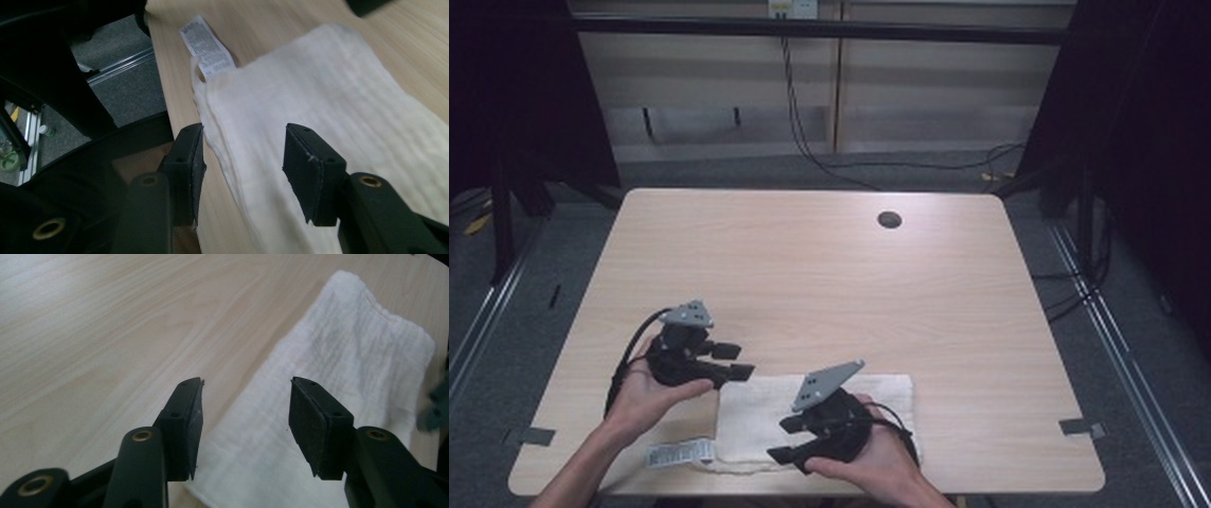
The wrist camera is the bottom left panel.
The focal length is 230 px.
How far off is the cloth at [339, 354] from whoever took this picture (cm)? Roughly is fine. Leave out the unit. 22
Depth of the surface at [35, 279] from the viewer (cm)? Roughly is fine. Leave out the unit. 19
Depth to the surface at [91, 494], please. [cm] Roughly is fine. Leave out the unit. 6
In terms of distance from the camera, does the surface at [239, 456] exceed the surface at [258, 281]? No.
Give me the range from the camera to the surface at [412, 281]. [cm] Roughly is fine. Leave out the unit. 34
